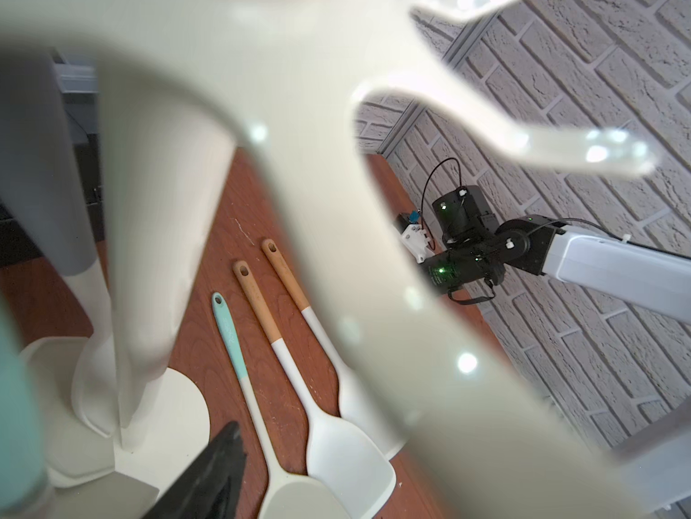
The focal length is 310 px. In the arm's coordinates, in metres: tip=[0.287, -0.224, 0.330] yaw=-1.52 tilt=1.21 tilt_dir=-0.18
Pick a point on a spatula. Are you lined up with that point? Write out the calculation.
Spatula: pixel (348, 463)
Where the gripper would land if lowered straight down: (193, 492)
Offset right in the image ≈ 0.171 m
Offset up in the image ≈ 0.030 m
Image right, in the arm's axes = (cos(yaw), sin(yaw)) = (cos(-1.52), sin(-1.52)) = (0.051, -0.999)
Image up, in the arm's axes = (-sin(yaw), cos(yaw)) = (0.999, 0.051)
Move = offset right × image right + offset up × image up = 0.171 × (0.051, -0.999) + 0.030 × (0.999, 0.051) = (0.039, -0.169) m
New position = tip + move = (0.287, -0.224) + (0.039, -0.169) = (0.326, -0.393) m
Distance to move = √(0.039² + (-0.169)²) = 0.173 m
Lined up (within 0.02 m)? 0.173 ≥ 0.02, so no
